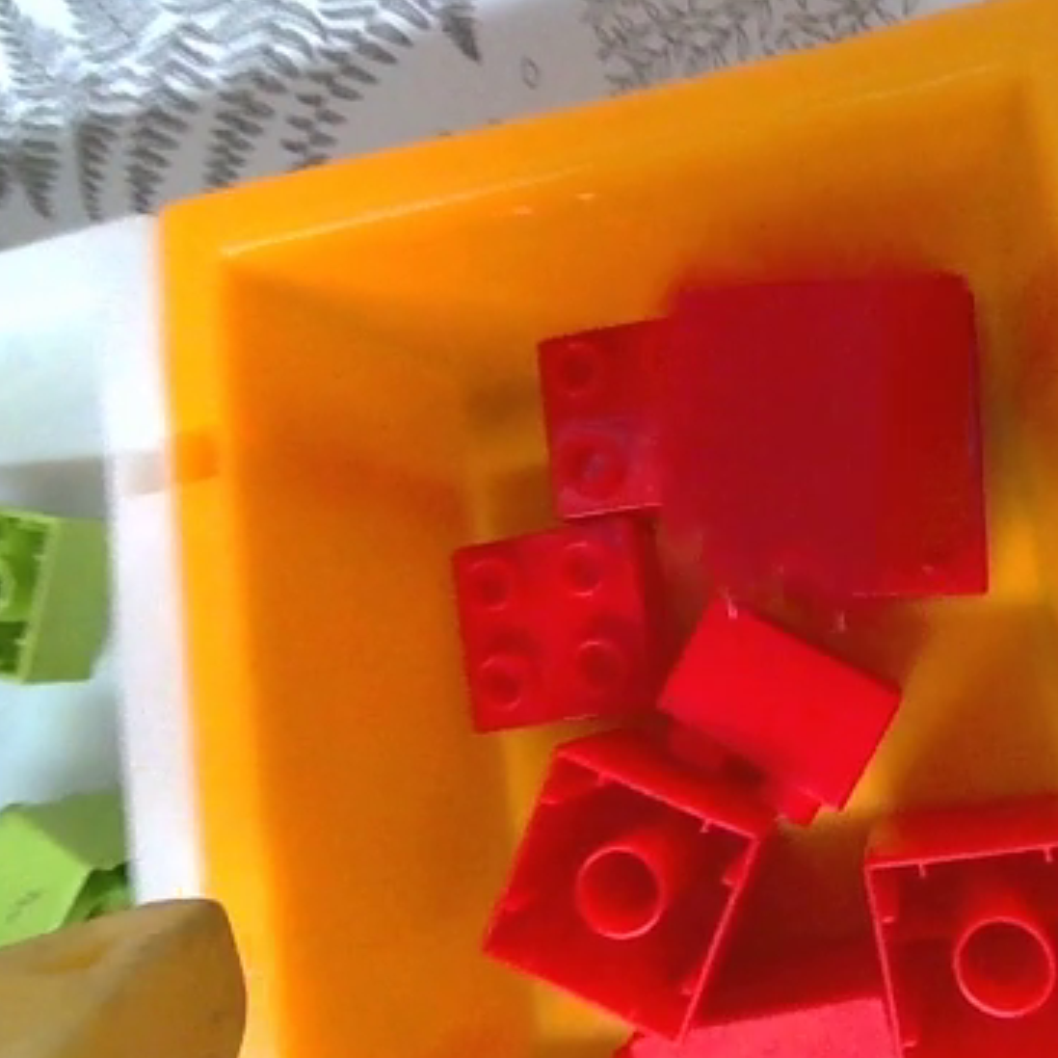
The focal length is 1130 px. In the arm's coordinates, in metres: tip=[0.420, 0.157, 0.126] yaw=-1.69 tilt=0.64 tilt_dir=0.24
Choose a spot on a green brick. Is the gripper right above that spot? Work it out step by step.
Green brick: pixel (4, 591)
Going straight down, the gripper lands at: (783, 844)
Offset right in the image ≈ -0.153 m
Offset up in the image ≈ 0.043 m
Image right, in the arm's axes = (cos(yaw), sin(yaw)) = (cos(-1.69), sin(-1.69)) = (-0.119, -0.993)
Image up, in the arm's axes = (-sin(yaw), cos(yaw)) = (0.993, -0.119)
Move = offset right * image right + offset up * image up = -0.153 * (-0.119, -0.993) + 0.043 * (0.993, -0.119) = (0.061, 0.147) m
Goal = tip + move = (0.420, 0.157) + (0.061, 0.147) = (0.481, 0.304) m
Distance to move = sqrt(0.061^2 + 0.147^2) = 0.159 m
Lined up (within 0.02 m)? 0.159 >= 0.02, so no
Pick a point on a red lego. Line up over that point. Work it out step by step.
Red lego: pixel (640, 848)
Going straight down, the gripper lands at: (783, 844)
Offset right in the image ≈ -0.019 m
Offset up in the image ≈ 0.000 m
Image right, in the arm's axes = (cos(yaw), sin(yaw)) = (cos(-1.69), sin(-1.69)) = (-0.119, -0.993)
Image up, in the arm's axes = (-sin(yaw), cos(yaw)) = (0.993, -0.119)
Move = offset right * image right + offset up * image up = -0.019 * (-0.119, -0.993) + 0.000 * (0.993, -0.119) = (0.002, 0.019) m
Goal = tip + move = (0.420, 0.157) + (0.002, 0.019) = (0.422, 0.176) m
Distance to move = sqrt(0.002^2 + 0.019^2) = 0.019 m
Lined up before the move (within 0.02 m)? 0.019 < 0.02, so yes
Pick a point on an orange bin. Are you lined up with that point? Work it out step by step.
Orange bin: pixel (365, 302)
Going straight down, the gripper lands at: (783, 844)
Offset right in the image ≈ -0.052 m
Offset up in the image ≈ 0.076 m
Image right, in the arm's axes = (cos(yaw), sin(yaw)) = (cos(-1.69), sin(-1.69)) = (-0.119, -0.993)
Image up, in the arm's axes = (-sin(yaw), cos(yaw)) = (0.993, -0.119)
Move = offset right * image right + offset up * image up = -0.052 * (-0.119, -0.993) + 0.076 * (0.993, -0.119) = (0.082, 0.043) m
Goal = tip + move = (0.420, 0.157) + (0.082, 0.043) = (0.502, 0.200) m
Distance to move = sqrt(0.082^2 + 0.043^2) = 0.093 m
Lined up (within 0.02 m)? 0.093 >= 0.02, so no
